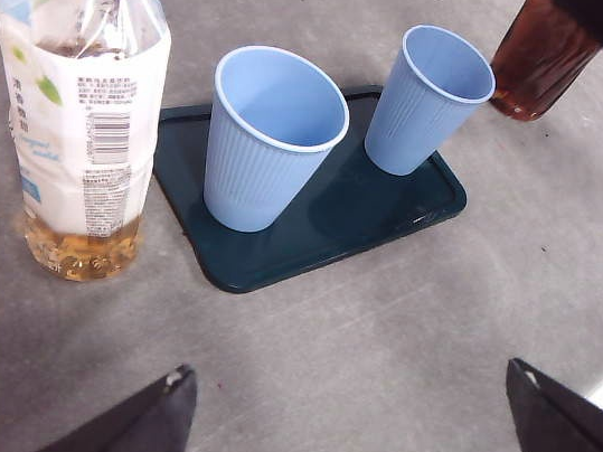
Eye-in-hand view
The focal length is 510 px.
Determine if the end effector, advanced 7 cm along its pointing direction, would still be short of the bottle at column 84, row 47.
yes

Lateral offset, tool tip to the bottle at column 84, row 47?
left: 10.1 cm

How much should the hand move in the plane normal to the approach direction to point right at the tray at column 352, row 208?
left: 0.1 cm, down: 4.3 cm

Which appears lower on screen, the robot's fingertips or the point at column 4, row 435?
the point at column 4, row 435

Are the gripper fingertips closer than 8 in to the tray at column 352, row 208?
no

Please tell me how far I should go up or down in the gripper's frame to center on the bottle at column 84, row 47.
up: 7.7 cm

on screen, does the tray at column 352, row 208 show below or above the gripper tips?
above

